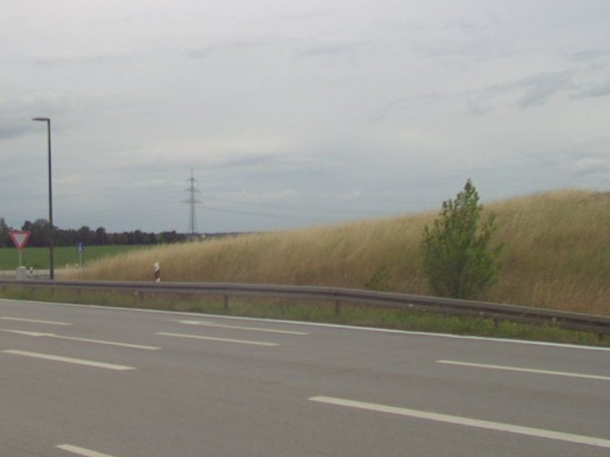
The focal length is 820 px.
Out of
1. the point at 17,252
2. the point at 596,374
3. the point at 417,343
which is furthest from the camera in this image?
the point at 17,252

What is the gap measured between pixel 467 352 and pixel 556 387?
3.67 metres

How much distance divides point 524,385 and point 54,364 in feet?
19.6

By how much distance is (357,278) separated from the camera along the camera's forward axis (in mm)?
25260

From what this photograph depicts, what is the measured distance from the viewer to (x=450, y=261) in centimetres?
2003

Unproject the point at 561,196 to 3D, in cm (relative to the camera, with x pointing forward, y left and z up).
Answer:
(4415, -1262, 158)

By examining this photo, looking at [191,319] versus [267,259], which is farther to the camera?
[267,259]

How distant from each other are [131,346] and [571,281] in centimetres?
1248

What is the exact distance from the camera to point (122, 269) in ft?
121

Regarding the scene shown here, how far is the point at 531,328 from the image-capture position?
1827 cm

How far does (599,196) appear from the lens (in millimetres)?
37824

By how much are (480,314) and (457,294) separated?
3795mm

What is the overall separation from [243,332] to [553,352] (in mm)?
6103

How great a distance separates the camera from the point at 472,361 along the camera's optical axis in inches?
479

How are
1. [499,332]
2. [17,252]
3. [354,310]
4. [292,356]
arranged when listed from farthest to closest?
[17,252] → [354,310] → [499,332] → [292,356]

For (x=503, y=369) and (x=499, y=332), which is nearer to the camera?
(x=503, y=369)

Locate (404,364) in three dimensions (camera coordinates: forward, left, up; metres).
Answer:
(11.72, -1.33, -1.83)

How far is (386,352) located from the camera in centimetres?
1322

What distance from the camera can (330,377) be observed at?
1011 centimetres

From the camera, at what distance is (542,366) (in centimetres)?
1186

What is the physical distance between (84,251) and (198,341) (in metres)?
59.2

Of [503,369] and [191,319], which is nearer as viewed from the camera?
[503,369]

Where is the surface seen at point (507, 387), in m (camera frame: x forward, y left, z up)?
(9.57, -2.18, -1.73)
